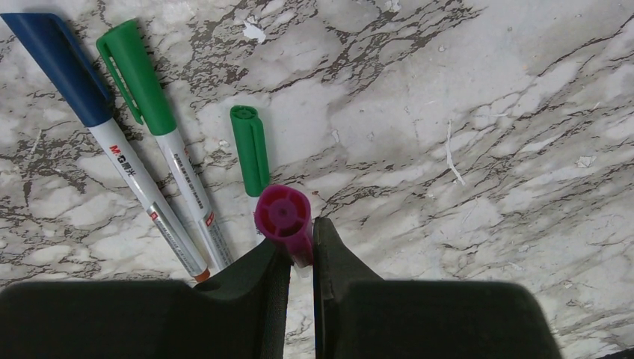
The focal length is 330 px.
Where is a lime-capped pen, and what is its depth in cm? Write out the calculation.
Location: (247, 125)
Endpoints: (239, 161), (266, 156)
Span in pixels = sqrt((266 - 239)^2 + (161 - 156)^2) = 27 px
True span ≈ 1.2 cm
Distance from the camera = focal length * true span / span in pixels = 330 * 1.2 / 27 = 14.7 cm
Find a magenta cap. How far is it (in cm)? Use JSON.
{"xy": [282, 224], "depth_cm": 8.3}
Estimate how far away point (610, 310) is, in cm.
28.2
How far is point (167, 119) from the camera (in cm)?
13.1
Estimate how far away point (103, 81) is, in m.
0.127
